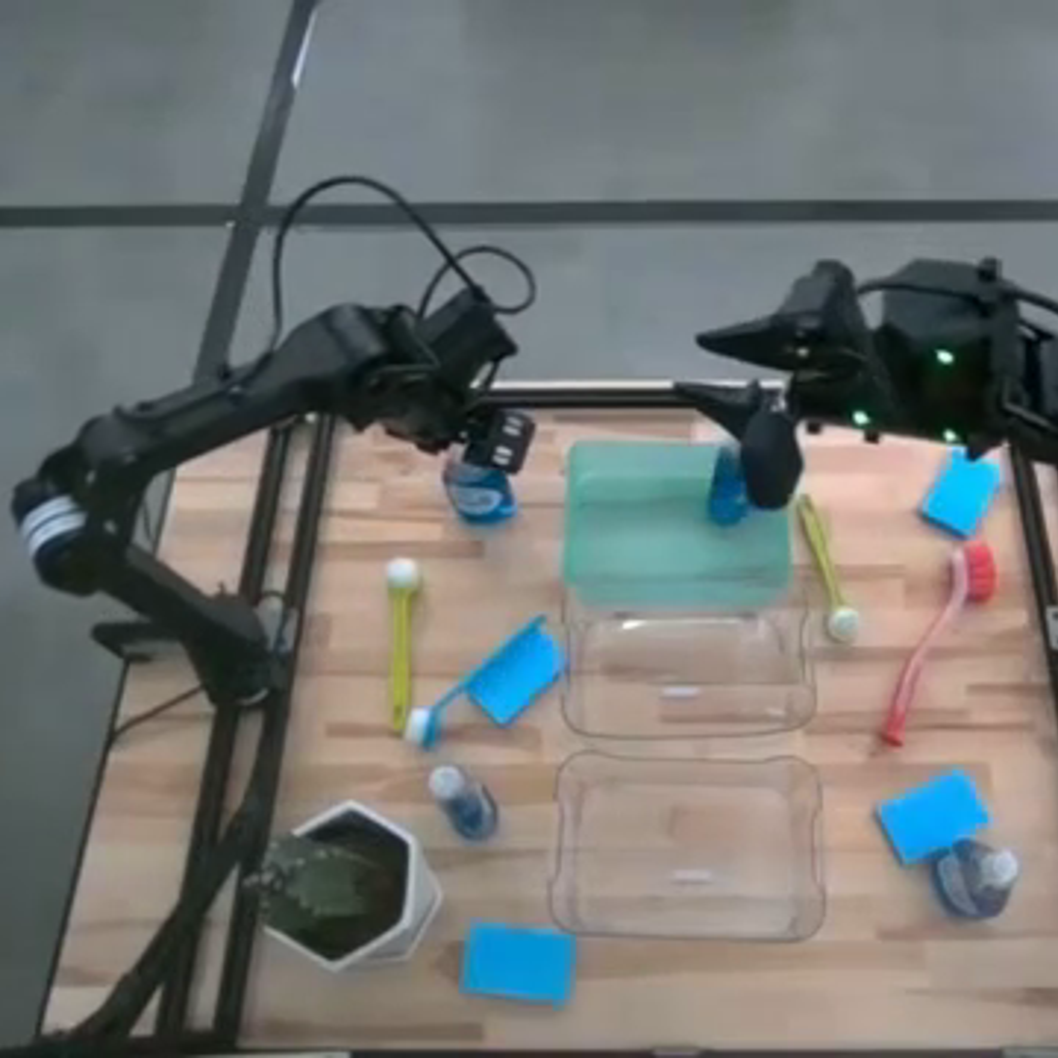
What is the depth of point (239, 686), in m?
0.939
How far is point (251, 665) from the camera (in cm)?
92.2
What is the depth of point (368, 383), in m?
0.711
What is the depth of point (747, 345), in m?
0.685
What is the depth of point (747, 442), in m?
0.590
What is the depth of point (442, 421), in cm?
84.0
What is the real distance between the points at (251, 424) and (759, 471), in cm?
38.1
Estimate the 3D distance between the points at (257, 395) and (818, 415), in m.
0.406
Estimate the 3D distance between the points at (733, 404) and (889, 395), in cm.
10.2
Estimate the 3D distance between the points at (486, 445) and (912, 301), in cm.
45.4
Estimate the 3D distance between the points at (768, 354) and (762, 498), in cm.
12.7
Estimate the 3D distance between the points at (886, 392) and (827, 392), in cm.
3.7
